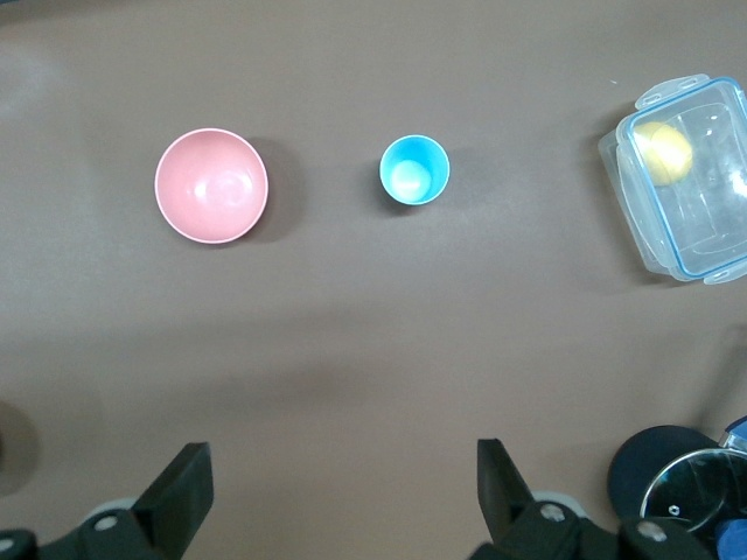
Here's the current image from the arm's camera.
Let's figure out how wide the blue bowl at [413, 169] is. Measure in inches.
3.2 inches
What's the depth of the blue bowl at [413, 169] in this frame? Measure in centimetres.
56.6 centimetres
